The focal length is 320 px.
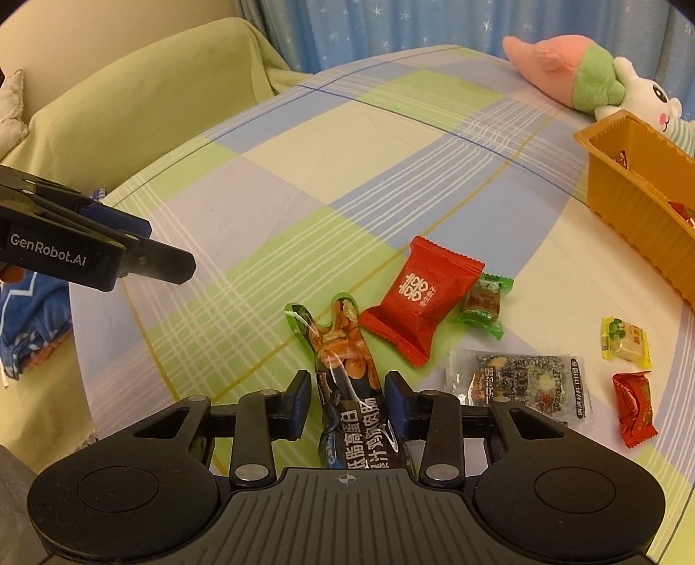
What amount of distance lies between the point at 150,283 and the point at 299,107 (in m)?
0.301

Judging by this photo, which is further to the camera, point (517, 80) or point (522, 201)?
point (517, 80)

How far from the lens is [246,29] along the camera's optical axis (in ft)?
2.895

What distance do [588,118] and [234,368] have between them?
567mm

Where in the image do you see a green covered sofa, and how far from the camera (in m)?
(130,100), 0.762 m

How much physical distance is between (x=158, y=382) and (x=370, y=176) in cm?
23.7

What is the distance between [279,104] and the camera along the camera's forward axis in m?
0.396

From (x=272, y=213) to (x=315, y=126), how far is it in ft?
0.510

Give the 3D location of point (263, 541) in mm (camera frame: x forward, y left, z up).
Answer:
(39, 13, -37)

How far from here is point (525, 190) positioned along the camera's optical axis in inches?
9.89

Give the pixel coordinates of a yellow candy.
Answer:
[626, 339]

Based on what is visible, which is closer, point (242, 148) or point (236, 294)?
point (236, 294)

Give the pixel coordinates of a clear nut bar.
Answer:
(521, 383)

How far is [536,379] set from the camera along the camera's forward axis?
0.143 meters

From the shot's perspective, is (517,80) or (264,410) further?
(517,80)

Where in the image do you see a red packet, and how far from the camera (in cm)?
(419, 299), 17.3 cm

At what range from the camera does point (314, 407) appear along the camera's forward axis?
0.163m

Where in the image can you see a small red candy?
[634,409]

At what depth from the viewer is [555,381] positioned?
14.0 centimetres

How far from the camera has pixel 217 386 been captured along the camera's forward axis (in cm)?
18.1

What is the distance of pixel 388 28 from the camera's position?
2.268 feet

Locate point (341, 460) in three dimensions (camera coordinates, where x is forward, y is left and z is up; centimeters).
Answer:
(11.2, 0.2, -6.0)

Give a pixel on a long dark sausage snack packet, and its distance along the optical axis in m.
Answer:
(347,370), 0.134 m
